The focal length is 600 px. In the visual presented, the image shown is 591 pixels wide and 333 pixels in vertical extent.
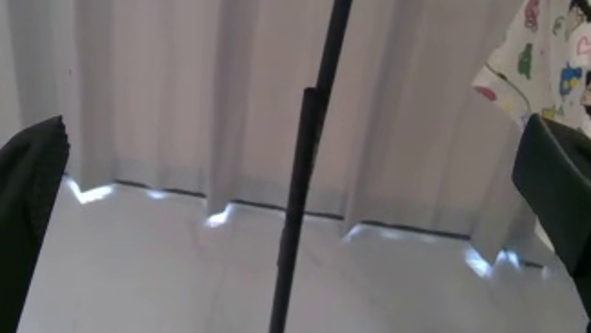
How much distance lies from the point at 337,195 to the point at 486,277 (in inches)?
18.44

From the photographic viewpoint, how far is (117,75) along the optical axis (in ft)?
5.152

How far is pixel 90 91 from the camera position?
5.112 feet

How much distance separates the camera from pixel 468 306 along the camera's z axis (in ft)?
5.255

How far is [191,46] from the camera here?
4.979 ft

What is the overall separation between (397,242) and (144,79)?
2.811 feet

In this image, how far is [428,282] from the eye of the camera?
1.646 m

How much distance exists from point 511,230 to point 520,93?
943 millimetres

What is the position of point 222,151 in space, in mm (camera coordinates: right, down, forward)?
(-207, -41, 1660)

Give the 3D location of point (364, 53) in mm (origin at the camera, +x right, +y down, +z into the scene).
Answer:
(171, -286, 1515)

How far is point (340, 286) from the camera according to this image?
1.585 metres

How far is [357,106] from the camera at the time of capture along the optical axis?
1602 mm

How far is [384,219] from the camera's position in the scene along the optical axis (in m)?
1.830

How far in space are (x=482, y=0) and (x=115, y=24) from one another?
0.912 metres

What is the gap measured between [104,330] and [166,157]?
54.9 centimetres

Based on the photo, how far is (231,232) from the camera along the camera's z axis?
1687mm

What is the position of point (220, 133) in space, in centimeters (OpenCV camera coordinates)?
(-20.8, -9.0, 162.2)

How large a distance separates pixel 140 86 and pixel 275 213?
541mm
